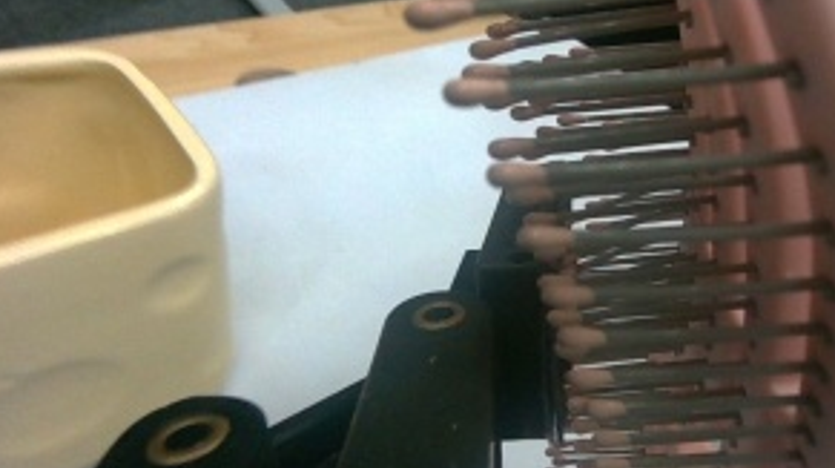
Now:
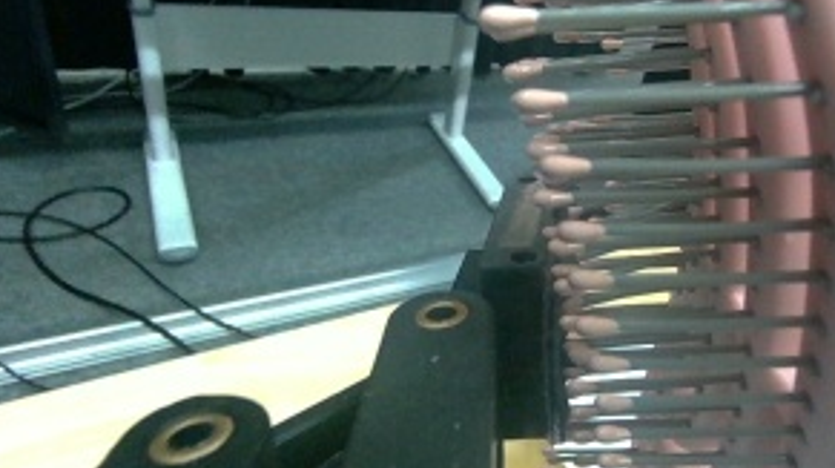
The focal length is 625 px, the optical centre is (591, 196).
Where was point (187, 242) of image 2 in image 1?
out of view
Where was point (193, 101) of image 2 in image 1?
out of view
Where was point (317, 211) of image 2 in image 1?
[44, 43]
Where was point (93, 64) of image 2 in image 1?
out of view
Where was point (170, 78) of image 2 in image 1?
out of view
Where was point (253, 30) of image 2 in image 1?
out of view
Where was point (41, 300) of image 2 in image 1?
out of view
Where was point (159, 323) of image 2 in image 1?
out of view
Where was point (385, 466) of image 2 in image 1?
on the gripper
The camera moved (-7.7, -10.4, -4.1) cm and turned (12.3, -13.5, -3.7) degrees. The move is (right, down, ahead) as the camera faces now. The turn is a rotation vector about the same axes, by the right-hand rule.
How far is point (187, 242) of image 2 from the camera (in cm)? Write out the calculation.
Match in image 1: out of view, so can't triangulate
Depth ~ 126.3 cm
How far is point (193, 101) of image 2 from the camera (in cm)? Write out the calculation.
Match in image 1: out of view, so can't triangulate
Depth ~ 173.6 cm
